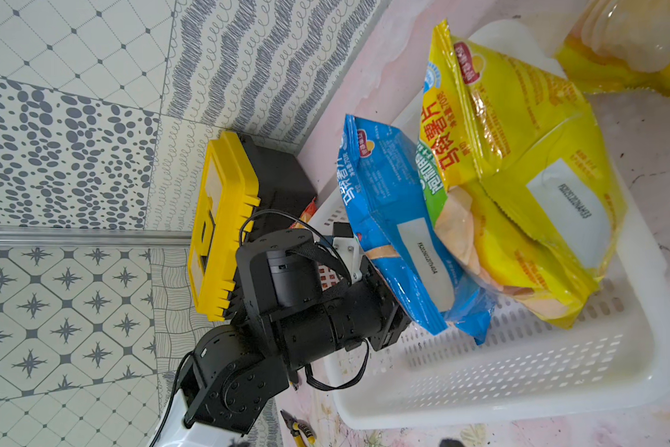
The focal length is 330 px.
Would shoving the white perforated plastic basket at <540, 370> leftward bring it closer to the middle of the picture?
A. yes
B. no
A. yes
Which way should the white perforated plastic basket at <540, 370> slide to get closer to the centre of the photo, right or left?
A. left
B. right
A. left
